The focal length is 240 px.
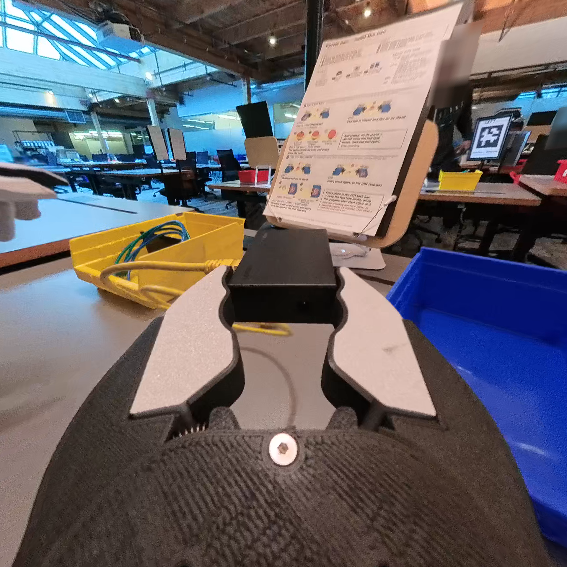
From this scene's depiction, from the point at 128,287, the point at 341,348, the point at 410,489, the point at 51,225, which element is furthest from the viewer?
the point at 51,225

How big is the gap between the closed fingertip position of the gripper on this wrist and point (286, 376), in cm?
19.2

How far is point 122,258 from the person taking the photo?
52.3 cm

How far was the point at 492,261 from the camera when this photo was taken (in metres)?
0.342

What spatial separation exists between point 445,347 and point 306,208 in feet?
1.209

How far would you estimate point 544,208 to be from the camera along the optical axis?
126.7 cm

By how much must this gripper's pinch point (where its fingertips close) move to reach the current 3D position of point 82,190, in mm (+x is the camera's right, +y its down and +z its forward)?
(-3824, -1762, 4375)

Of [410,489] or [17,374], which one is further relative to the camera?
[17,374]

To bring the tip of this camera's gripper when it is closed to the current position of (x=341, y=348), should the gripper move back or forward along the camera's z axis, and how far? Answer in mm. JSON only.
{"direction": "back", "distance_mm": 67}

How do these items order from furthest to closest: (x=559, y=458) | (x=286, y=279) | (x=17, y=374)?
(x=17, y=374)
(x=559, y=458)
(x=286, y=279)

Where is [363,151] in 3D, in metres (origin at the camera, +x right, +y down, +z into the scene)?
(0.158, -0.263, 0.474)

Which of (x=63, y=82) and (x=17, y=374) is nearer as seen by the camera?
(x=17, y=374)

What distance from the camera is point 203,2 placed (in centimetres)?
409.9

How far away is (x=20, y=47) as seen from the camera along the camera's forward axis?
175.28 inches

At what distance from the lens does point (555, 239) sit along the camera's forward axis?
109.45 inches

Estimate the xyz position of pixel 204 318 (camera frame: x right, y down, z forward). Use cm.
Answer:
(-3.0, 1.3, 9.0)

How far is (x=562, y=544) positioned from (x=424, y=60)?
25.44 inches

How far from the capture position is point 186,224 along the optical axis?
674 millimetres

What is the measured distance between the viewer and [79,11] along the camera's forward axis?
12.349ft

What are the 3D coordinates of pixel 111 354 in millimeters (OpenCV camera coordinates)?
(-240, 98, 331)

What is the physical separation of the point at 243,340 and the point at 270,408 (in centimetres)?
11.6

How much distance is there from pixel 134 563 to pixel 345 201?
20.22 inches

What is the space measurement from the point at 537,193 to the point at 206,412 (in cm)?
195.0

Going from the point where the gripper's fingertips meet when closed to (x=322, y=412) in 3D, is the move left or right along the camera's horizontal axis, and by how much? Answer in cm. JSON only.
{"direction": "right", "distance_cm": 4.1}

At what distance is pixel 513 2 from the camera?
3929 mm

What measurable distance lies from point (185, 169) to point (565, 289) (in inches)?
162.33
